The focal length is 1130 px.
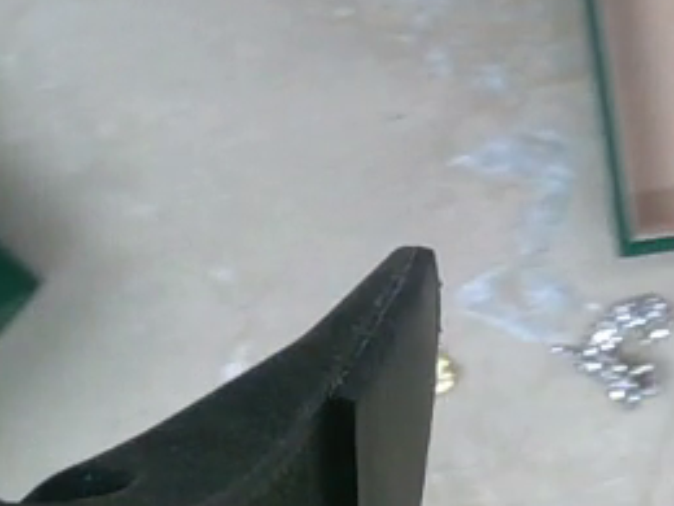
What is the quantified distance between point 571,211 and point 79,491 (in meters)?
0.235

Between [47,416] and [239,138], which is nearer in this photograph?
[239,138]

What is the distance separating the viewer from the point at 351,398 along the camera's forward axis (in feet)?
0.311

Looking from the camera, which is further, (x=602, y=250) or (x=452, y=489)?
(x=452, y=489)

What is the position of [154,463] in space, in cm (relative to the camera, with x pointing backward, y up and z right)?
(-8.4, -1.4, -1.2)

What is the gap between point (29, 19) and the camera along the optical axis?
31.7 cm

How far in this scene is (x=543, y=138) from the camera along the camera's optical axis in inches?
11.58

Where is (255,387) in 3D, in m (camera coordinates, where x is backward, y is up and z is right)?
(-0.101, -0.011, -0.006)

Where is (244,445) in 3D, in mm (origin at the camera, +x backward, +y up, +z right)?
(-86, -14, -6)

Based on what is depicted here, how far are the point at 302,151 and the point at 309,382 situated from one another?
0.212 metres

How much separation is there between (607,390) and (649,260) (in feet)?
0.124

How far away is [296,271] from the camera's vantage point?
1.035 feet

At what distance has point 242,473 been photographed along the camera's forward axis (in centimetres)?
7.9

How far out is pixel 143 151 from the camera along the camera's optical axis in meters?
0.318

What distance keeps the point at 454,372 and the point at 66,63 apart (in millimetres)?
133

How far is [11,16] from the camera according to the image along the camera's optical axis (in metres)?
0.318

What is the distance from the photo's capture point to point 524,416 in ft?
1.018

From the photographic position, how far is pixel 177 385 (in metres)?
0.330

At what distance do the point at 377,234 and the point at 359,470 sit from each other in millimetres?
218

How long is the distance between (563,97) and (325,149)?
65 mm

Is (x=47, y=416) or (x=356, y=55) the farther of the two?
(x=47, y=416)
